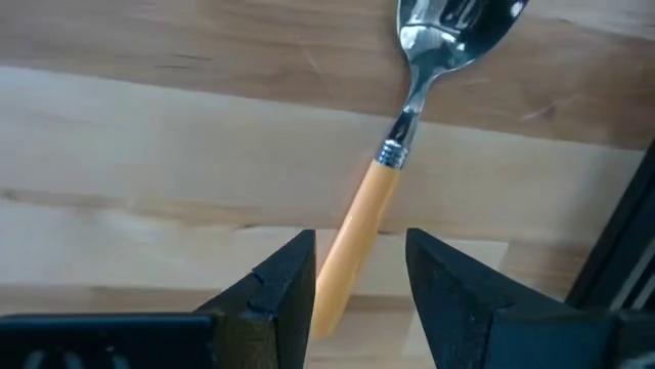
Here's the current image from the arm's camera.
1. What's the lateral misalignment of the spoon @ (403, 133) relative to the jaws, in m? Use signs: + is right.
0.018
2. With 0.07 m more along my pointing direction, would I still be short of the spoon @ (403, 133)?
No
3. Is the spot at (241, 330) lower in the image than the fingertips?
Yes
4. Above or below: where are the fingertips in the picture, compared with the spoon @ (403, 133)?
Below
